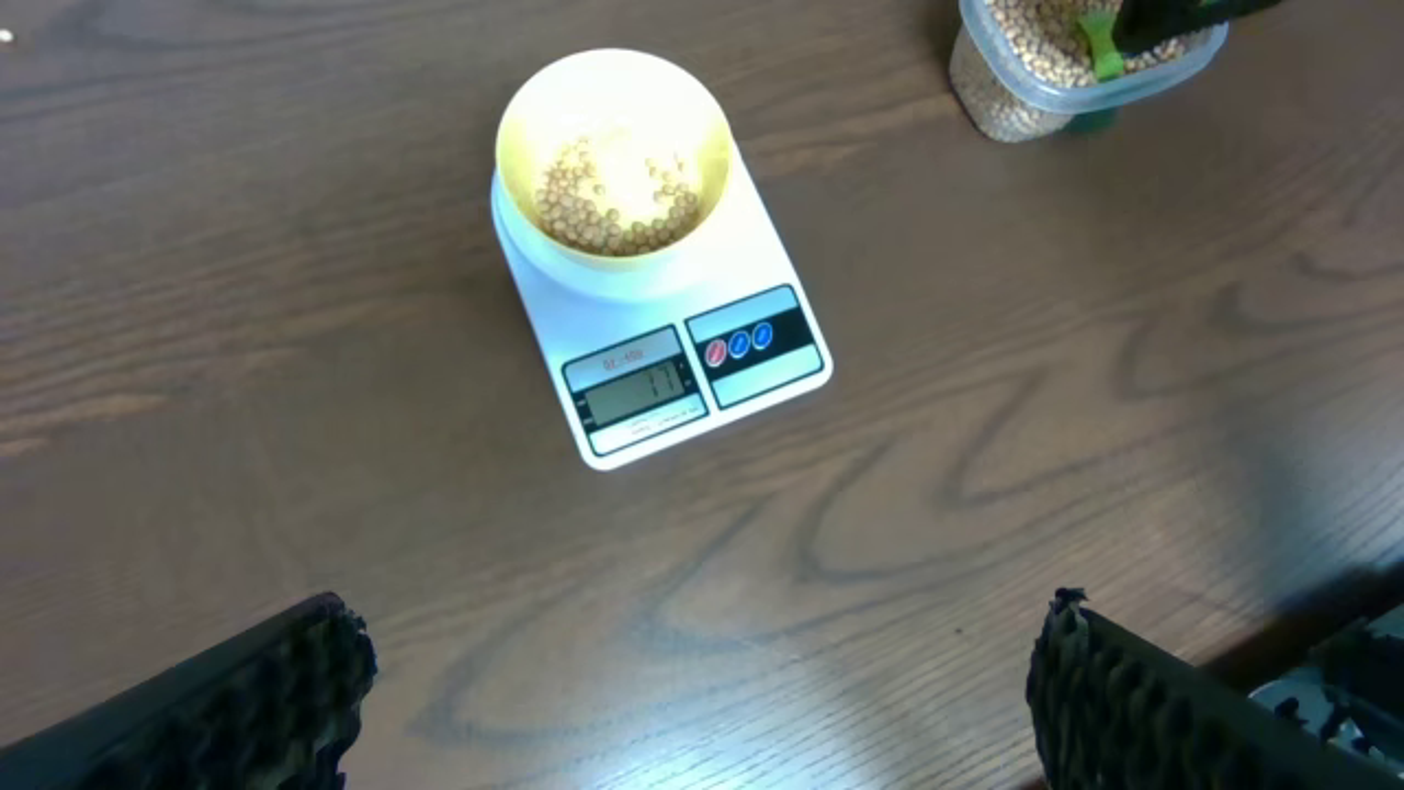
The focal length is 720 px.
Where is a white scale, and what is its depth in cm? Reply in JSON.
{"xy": [685, 358], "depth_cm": 39.9}
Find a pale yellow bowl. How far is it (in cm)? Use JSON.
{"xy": [606, 88], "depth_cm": 38.0}
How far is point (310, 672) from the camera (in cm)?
8.2
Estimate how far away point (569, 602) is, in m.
0.377
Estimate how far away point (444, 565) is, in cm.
37.5
